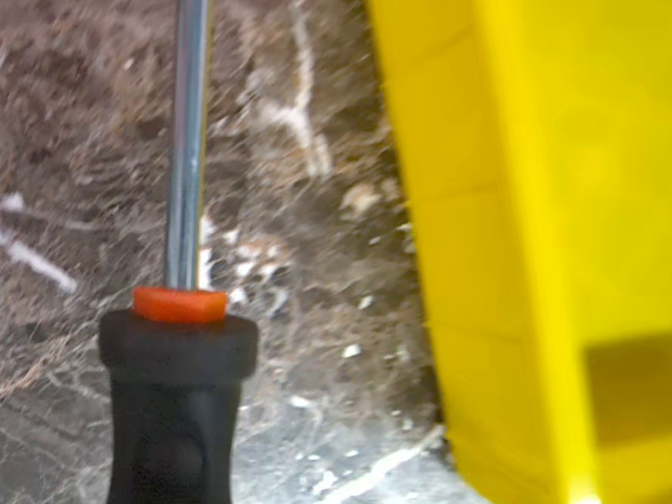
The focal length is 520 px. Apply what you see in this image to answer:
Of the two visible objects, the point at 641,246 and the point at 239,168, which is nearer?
the point at 239,168

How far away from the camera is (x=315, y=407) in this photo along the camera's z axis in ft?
0.742

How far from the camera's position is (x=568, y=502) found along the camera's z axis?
0.542 feet

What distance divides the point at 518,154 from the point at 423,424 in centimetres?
12.5

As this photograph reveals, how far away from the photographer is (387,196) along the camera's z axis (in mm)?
239

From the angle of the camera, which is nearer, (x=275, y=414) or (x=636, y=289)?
(x=275, y=414)

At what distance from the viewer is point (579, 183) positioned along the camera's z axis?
0.261 m

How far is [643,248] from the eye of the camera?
0.894ft

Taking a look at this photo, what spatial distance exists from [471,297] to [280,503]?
10.8 centimetres

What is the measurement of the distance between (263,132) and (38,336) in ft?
0.403

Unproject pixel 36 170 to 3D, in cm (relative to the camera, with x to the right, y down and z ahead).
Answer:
(-11.9, -3.2, 18.6)

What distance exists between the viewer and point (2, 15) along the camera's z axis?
0.597 ft

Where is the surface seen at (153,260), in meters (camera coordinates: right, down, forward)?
(-0.074, 0.003, 0.203)

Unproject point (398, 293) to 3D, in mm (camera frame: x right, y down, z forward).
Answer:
(23, 17, 240)

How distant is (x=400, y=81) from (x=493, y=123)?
0.065 m

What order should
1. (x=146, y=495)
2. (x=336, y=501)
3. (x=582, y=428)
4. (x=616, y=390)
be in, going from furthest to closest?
(x=616, y=390) > (x=336, y=501) > (x=582, y=428) > (x=146, y=495)

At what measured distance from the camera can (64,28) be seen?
0.191 metres

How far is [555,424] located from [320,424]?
0.091 metres

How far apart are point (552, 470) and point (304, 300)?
0.097 metres

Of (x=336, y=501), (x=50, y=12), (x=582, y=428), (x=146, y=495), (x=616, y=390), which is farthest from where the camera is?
(x=616, y=390)

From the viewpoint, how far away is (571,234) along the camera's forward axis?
259 millimetres

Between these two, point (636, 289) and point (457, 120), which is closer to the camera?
point (457, 120)

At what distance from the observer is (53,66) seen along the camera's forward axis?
189 millimetres
